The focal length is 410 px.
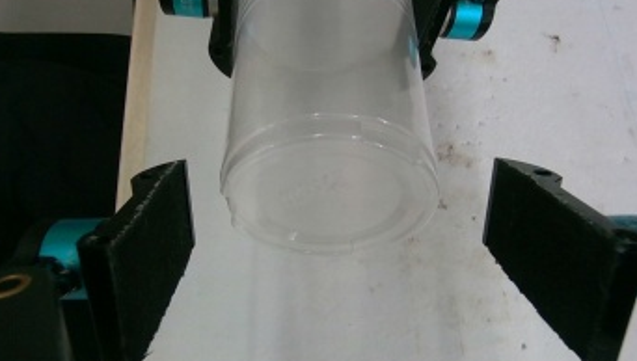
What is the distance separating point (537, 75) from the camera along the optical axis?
262mm

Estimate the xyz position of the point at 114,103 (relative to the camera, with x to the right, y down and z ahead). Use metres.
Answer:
(-0.188, -0.071, 0.361)

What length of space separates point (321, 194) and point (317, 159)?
13mm

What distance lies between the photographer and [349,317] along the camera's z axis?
0.687ft

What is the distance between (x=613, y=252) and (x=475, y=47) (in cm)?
22.3

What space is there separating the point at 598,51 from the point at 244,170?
27.8 cm

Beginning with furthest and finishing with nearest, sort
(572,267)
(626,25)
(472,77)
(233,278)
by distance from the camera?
(626,25) → (472,77) → (233,278) → (572,267)

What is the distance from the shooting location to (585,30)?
0.276 m

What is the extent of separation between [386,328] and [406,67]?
0.143 meters

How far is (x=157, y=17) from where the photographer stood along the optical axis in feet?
0.785

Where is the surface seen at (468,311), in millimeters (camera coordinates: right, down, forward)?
(78, 68, 218)

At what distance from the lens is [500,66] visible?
26.1 centimetres

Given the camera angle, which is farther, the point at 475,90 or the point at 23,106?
the point at 23,106

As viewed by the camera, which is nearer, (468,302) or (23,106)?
(468,302)

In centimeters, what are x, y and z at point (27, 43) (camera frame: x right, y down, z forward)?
(-33.1, -15.5, 43.3)

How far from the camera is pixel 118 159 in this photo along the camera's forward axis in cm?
35.0

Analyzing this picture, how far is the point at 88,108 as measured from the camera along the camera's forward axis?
354mm

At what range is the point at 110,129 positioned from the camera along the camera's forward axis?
13.93 inches

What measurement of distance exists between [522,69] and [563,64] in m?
0.029

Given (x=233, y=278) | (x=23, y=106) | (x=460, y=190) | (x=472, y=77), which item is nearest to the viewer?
(x=233, y=278)

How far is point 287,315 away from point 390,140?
135mm

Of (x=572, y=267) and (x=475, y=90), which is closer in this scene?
(x=572, y=267)

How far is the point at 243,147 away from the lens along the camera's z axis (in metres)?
0.102
